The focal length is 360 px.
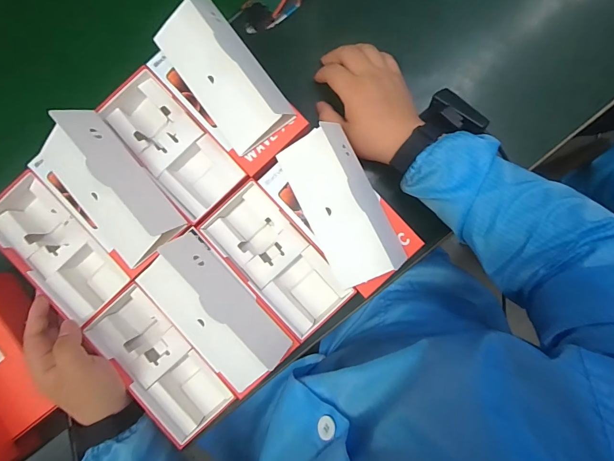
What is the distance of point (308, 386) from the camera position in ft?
1.177

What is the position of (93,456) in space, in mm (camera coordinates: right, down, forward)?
(-223, 236, 382)

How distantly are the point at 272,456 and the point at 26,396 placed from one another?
0.298 m

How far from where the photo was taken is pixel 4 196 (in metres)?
0.422

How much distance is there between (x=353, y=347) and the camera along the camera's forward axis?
445mm

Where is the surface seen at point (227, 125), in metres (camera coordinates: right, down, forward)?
(-0.088, -0.117, 0.403)

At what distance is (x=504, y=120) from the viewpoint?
496 millimetres

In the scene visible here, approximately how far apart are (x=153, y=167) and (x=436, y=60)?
42.1 cm

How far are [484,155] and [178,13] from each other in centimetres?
36.2

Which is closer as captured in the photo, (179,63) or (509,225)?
(509,225)

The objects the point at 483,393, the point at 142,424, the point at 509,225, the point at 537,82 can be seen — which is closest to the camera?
the point at 483,393

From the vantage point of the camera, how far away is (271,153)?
0.411 metres

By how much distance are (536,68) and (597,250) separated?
32.5cm

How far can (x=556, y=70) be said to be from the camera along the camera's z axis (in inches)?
19.29

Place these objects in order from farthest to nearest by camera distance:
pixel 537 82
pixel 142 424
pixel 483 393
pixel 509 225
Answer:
pixel 537 82 → pixel 142 424 → pixel 509 225 → pixel 483 393

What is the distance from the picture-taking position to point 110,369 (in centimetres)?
39.6

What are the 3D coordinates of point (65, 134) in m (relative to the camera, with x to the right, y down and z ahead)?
(-0.248, -0.098, 0.375)

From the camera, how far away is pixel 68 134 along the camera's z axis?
371mm

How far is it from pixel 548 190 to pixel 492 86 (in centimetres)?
23.2

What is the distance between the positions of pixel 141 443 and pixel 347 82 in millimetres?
456

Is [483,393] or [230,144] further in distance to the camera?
[230,144]

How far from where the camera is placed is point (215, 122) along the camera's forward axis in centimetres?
40.7

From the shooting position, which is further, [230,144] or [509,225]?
[230,144]
